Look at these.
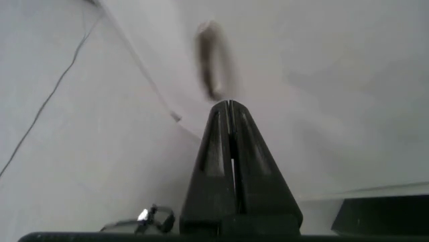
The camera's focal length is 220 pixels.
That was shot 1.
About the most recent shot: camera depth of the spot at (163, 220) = 76.2 cm
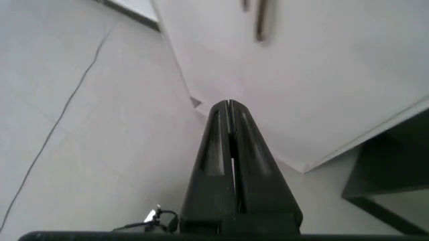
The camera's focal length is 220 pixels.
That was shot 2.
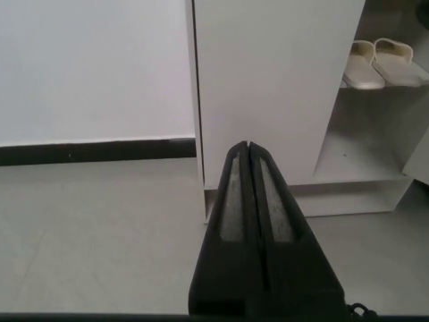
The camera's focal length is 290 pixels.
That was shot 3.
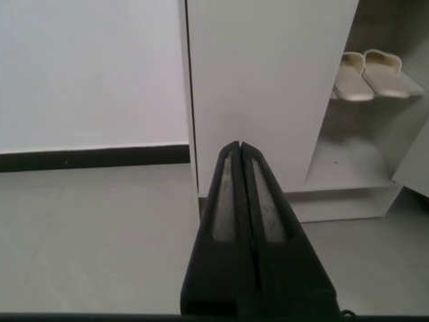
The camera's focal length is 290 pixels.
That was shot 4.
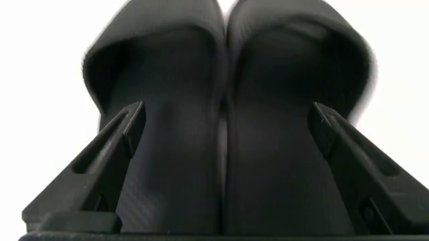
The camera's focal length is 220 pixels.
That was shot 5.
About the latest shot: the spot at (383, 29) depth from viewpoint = 22.0 cm
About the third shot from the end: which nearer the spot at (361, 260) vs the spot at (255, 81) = the spot at (255, 81)
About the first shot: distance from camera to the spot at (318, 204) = 75.0 cm
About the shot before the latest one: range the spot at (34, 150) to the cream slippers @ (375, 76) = 91.2 cm
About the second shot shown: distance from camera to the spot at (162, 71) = 110.5 cm
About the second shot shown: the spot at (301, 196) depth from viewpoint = 82.3 cm
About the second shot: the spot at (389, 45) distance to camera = 22.3 cm
